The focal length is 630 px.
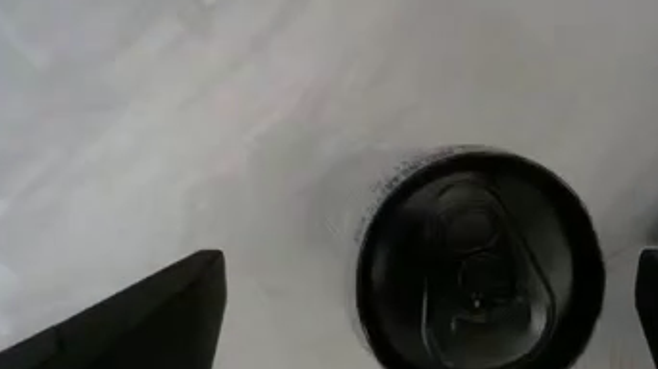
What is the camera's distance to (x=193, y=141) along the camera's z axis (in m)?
0.278

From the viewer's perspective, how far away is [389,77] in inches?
11.17

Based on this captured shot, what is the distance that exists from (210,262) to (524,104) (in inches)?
8.85

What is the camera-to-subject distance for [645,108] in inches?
11.69

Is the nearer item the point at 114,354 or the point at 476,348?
the point at 114,354

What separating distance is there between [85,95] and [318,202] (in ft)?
0.363

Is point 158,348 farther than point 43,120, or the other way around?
point 43,120

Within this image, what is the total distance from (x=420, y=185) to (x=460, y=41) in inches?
7.02

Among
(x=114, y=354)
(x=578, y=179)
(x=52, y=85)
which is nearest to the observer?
(x=114, y=354)

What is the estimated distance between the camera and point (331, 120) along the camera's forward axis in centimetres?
28.3

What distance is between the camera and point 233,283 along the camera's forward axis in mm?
283

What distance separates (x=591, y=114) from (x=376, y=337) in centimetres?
21.2

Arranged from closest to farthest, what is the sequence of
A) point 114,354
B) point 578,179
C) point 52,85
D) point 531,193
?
point 114,354 → point 531,193 → point 52,85 → point 578,179

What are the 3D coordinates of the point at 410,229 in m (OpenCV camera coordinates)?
(0.017, 0.009, 0.128)

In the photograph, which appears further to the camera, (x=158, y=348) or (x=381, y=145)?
(x=381, y=145)

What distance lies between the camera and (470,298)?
128 millimetres

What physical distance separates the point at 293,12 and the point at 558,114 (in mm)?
135

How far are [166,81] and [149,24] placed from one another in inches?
1.02

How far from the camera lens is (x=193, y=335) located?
9.4 cm

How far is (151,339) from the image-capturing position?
0.267 ft

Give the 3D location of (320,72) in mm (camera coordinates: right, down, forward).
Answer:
(-3, -51, 281)

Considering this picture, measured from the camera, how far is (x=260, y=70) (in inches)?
10.96

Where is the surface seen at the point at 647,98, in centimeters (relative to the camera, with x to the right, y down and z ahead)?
(15.8, -4.2, 29.7)
